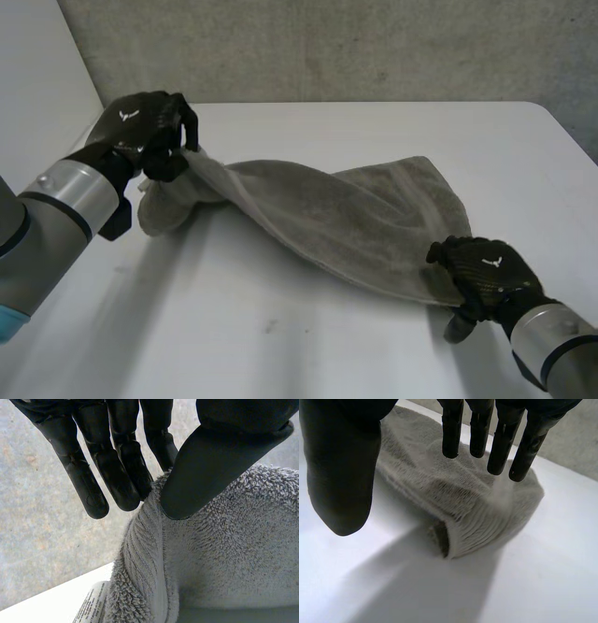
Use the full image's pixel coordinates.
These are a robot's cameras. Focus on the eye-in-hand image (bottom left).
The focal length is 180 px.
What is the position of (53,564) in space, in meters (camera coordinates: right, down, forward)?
(-0.314, 0.168, 0.593)

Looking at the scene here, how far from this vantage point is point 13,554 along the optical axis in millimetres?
547

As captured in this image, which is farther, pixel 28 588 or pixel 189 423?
pixel 189 423

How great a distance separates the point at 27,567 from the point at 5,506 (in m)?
0.196

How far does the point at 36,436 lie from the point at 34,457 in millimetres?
64

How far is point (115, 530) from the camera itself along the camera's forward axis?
2.200 ft

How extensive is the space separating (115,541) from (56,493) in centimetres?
25.8

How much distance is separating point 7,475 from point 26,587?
34.6 cm

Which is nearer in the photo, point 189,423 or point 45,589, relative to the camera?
point 45,589

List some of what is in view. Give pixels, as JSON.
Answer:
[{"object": "white label", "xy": [91, 606]}]

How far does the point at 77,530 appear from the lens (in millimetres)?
618

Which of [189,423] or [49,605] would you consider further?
[189,423]

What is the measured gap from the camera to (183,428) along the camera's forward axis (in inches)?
30.01

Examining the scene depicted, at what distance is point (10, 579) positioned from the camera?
1.797ft

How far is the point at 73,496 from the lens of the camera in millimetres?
606

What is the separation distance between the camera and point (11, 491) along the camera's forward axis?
1.756 ft

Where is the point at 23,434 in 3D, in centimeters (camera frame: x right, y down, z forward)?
(-37.2, -23.1, 53.5)

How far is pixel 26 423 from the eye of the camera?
53.6 cm
